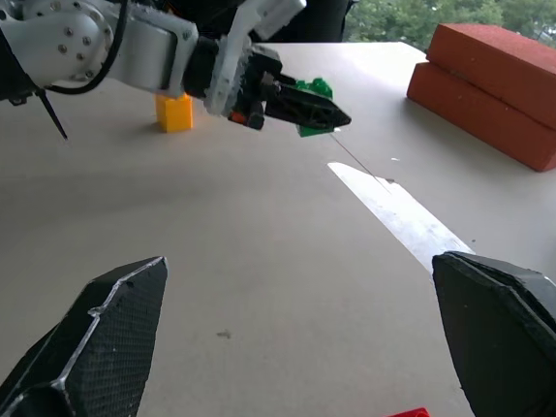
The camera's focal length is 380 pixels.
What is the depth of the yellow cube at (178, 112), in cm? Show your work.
Real size ≈ 4.1 cm
Edges: (156, 113), (193, 112)
Size in pixels = √((193 - 156)² + (113 - 112)²) = 37 px
Distance from the camera = focal length · real size / size in pixels = 380 · 4.1 / 37 = 42.1 cm
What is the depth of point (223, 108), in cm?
30.8
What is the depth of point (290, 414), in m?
0.21
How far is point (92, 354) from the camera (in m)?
0.06
